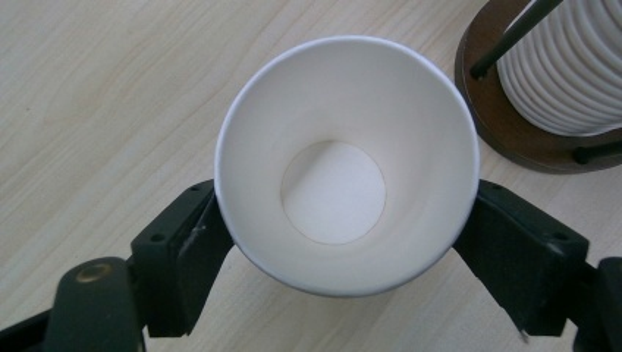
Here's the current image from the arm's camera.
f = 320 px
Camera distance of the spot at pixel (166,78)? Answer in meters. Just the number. 0.177
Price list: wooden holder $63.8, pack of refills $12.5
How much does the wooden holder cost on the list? $63.8
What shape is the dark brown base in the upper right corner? The dark brown base looks round.
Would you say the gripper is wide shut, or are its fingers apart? Its fingers are apart, closed around the sides of a white cup rather than fully shut.
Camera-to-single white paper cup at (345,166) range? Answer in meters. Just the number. 0.137
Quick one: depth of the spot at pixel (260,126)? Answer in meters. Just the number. 0.093
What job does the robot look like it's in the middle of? Picking up or placing a cup
